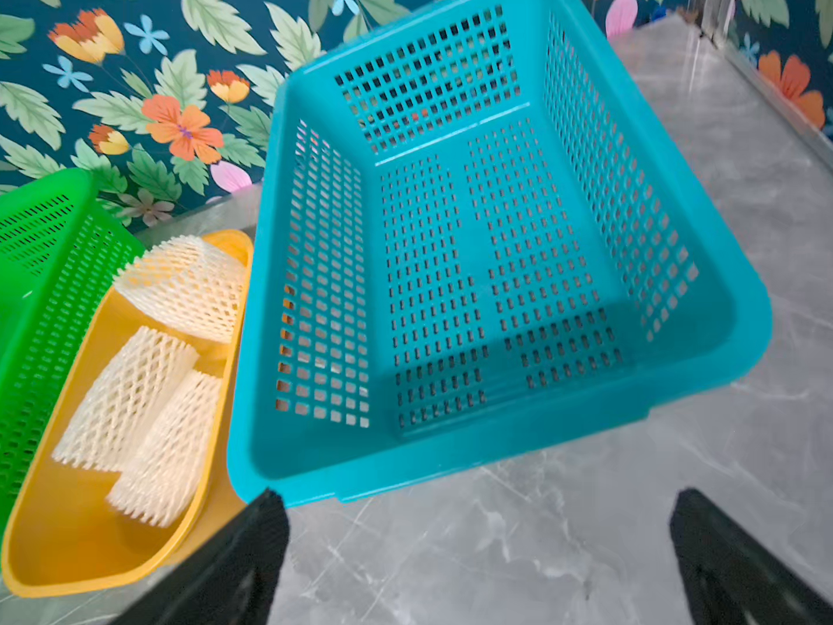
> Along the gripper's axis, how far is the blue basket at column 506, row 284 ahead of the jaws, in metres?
0.224
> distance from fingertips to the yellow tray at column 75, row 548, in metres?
0.366
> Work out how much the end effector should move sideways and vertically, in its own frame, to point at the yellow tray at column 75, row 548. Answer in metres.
left by 0.287, then down by 0.197
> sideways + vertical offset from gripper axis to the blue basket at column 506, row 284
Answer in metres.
right by 0.029, then down by 0.052
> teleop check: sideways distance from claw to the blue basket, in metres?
right by 0.029
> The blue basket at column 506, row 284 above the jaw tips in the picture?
yes
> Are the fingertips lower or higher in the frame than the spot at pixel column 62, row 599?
higher
